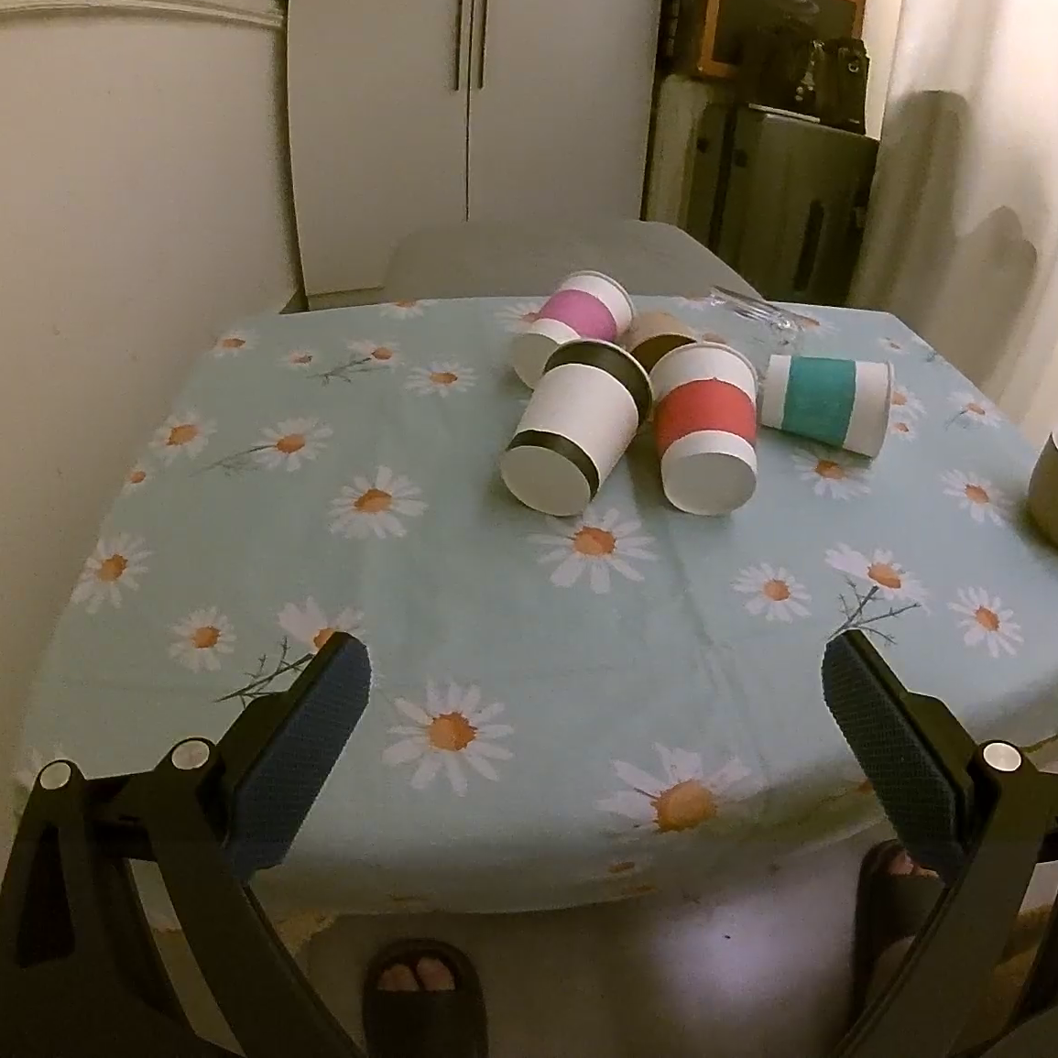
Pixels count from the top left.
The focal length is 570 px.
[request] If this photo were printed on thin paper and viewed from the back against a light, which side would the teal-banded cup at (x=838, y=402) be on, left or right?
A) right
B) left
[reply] B)
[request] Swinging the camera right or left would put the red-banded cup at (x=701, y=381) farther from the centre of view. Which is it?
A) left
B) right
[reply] A)
